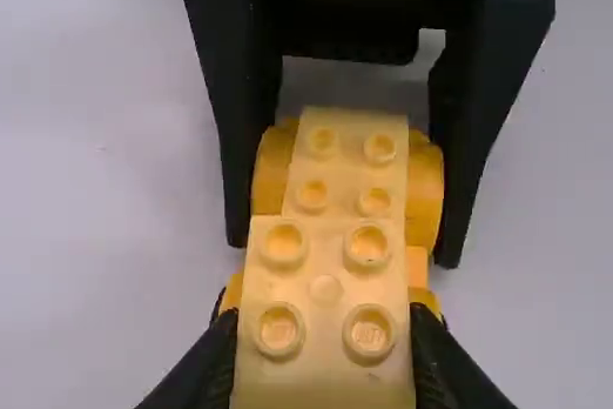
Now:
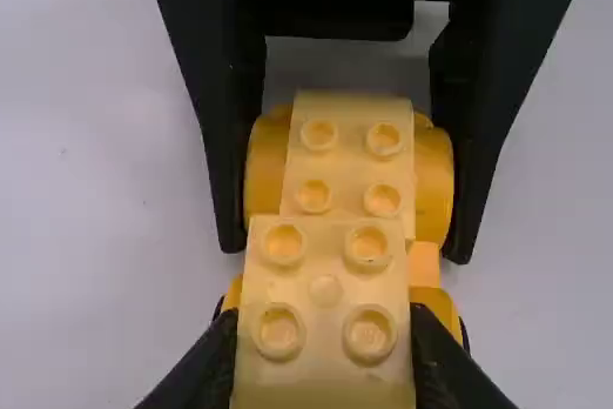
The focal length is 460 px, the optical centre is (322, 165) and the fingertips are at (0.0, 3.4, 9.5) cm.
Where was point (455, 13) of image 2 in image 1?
[449, 40]
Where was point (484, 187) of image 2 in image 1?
[470, 196]
